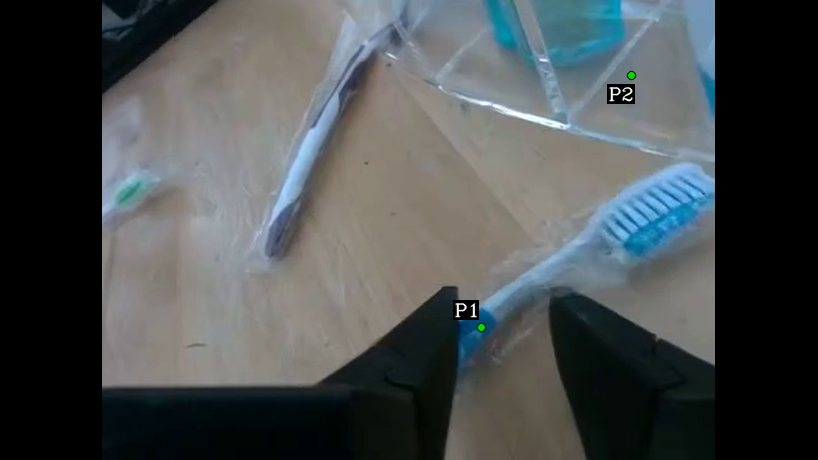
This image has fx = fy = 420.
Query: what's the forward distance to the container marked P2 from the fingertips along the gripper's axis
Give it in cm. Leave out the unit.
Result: 4.8
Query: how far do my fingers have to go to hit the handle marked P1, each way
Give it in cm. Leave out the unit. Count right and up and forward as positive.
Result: [-0.6, -0.5, -0.4]
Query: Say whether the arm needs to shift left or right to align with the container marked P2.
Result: right
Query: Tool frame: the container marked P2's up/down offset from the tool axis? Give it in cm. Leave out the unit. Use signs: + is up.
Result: 5.6
